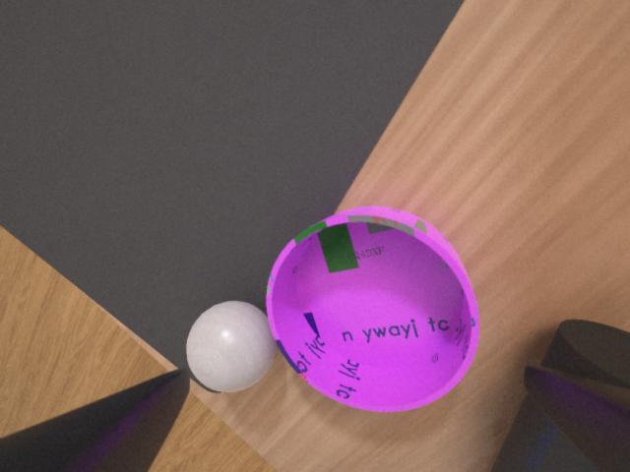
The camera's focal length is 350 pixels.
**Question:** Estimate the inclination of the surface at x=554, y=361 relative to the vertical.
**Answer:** about 6 degrees

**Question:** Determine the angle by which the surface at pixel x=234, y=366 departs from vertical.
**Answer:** about 54 degrees

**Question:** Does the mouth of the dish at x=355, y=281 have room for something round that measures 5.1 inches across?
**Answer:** nope

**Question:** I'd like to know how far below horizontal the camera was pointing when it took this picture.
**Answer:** about 66 degrees

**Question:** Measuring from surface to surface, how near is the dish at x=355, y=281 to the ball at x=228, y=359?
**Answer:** about 0.3 inches

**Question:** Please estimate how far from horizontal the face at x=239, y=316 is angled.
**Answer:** about 79 degrees

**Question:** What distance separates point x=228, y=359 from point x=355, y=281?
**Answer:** about 2.4 inches

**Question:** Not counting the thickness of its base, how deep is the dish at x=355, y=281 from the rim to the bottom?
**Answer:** about 0.9 inches

